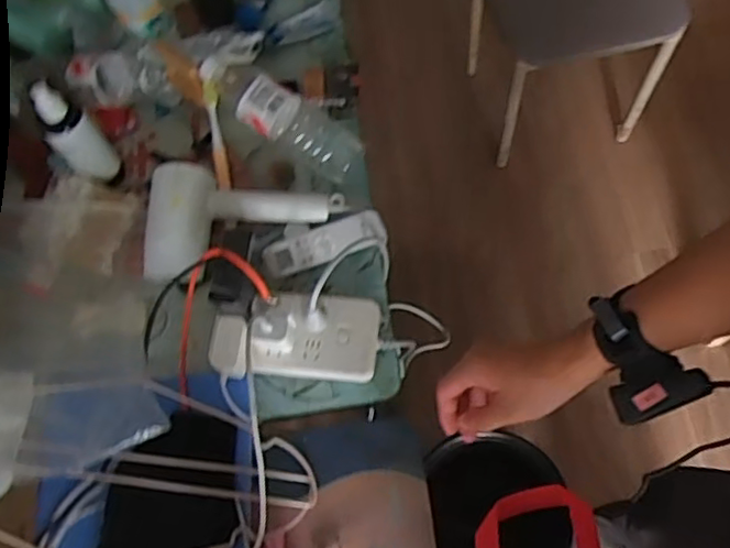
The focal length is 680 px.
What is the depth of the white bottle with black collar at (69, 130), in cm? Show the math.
Edges: (30, 86), (114, 180)
True span ≈ 15.0 cm
Span in pixels = √((114 - 30)² + (180 - 86)²) = 126 px
Depth = focal length · true span / span in pixels = 680 · 15.0 / 126 = 81.0 cm
